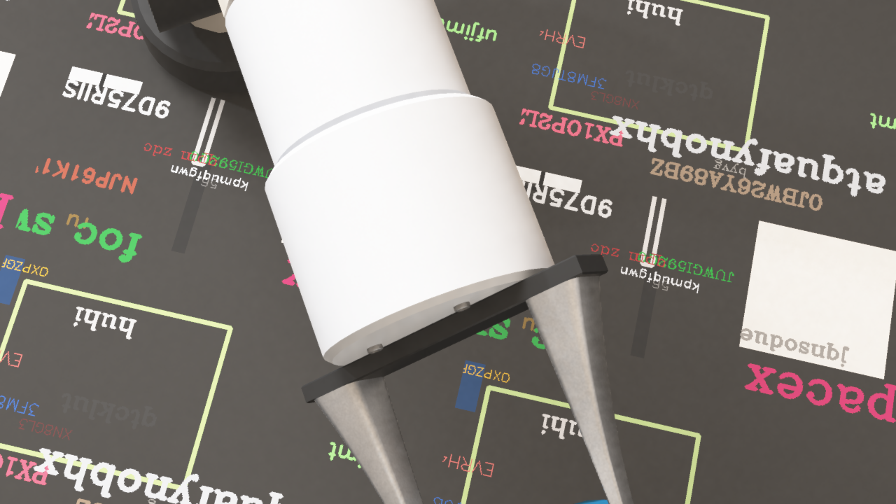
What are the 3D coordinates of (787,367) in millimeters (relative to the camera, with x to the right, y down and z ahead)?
(191, 65, 739)

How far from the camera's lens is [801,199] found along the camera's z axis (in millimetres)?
772

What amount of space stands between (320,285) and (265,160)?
15.56 inches

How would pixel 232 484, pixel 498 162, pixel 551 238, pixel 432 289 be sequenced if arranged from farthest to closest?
1. pixel 551 238
2. pixel 232 484
3. pixel 498 162
4. pixel 432 289

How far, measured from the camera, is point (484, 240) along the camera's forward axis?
374 millimetres

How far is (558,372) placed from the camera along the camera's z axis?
0.374 meters

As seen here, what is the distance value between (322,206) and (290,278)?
37.0 centimetres

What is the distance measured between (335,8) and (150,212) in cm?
39.2

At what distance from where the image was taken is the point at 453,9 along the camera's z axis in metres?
0.803

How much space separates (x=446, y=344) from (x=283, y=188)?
0.227 feet

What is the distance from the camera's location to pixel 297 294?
0.742 meters

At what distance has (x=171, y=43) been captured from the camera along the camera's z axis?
2.459ft

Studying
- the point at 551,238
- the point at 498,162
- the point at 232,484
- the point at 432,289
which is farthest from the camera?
the point at 551,238

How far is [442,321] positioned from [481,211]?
0.125ft

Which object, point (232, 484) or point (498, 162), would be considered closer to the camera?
point (498, 162)

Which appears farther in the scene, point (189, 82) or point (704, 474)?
point (189, 82)

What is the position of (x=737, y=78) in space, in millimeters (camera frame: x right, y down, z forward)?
(176, -105, 795)

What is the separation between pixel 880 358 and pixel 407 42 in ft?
1.480

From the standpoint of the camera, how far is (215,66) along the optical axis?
2.454 ft

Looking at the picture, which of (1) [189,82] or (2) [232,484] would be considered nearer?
(2) [232,484]

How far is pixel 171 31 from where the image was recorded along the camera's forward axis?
752mm

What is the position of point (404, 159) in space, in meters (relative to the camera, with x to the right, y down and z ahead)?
(-0.012, -0.026, 0.375)

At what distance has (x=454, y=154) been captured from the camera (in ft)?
1.245
